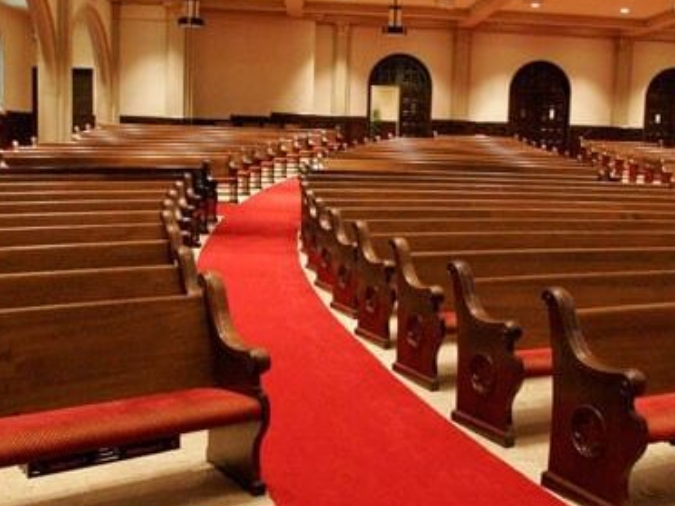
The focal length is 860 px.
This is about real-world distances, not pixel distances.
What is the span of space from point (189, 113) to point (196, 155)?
1196 centimetres

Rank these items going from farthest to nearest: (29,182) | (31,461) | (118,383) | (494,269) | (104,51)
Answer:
(104,51) > (29,182) > (494,269) > (118,383) > (31,461)

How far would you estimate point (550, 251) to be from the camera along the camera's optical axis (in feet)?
14.1

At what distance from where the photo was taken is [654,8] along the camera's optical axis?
18808 millimetres

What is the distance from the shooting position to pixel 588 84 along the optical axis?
23145mm

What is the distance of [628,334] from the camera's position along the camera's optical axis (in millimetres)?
3004

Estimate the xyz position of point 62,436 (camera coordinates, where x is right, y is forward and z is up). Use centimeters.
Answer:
(-78, 251, -52)

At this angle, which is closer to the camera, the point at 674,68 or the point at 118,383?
the point at 118,383

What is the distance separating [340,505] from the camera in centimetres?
275

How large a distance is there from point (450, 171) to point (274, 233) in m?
2.06

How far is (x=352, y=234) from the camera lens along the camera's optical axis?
5.23 meters

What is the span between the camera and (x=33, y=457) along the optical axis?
7.99 ft

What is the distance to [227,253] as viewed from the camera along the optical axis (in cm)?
725

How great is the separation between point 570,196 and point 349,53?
16.5 meters

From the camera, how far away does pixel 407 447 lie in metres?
3.23

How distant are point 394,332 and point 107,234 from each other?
5.43ft

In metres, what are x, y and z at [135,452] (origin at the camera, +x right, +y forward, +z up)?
(-0.60, 2.61, -0.60)

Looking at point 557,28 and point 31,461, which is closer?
point 31,461

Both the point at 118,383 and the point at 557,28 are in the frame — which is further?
the point at 557,28

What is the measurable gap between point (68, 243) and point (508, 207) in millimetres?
3054

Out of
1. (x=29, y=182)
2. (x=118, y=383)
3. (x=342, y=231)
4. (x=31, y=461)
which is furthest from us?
(x=29, y=182)

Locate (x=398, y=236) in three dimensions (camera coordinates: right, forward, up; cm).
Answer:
(34, 470, 9)

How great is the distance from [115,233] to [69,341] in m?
1.92
